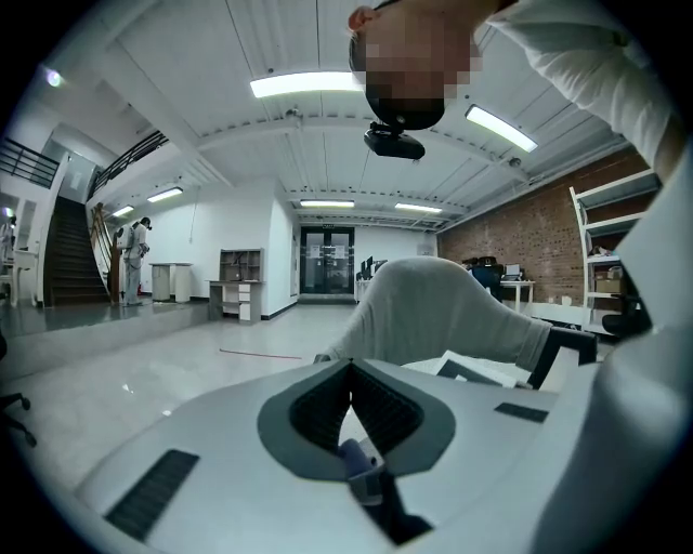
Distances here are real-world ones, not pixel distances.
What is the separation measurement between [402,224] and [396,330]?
15.691 ft

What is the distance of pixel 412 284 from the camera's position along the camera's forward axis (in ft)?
1.29

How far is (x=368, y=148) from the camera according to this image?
2.23 m

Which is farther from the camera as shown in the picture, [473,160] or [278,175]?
[278,175]

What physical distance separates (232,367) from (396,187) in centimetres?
420.6

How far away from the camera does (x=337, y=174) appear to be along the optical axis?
295.8cm

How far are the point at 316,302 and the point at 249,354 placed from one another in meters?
2.96

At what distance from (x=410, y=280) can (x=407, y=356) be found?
0.19m

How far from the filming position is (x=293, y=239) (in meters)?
4.25

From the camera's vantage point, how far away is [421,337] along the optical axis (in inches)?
14.25

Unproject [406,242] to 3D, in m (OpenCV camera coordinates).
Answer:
(1.804, -1.063, 4.653)

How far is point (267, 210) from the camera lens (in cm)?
276.6

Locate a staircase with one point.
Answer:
(64, 260)

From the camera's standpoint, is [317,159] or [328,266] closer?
[317,159]

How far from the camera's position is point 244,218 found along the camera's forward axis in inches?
106.23

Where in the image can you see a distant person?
[134,245]

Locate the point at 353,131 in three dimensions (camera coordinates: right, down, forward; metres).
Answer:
(0.090, -1.891, 1.663)

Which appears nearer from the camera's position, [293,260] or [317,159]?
[317,159]

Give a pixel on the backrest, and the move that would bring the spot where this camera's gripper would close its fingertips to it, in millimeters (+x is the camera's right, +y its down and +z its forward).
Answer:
(434,315), offset (213, 40, 262)

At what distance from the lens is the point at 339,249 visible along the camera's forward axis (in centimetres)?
450.1
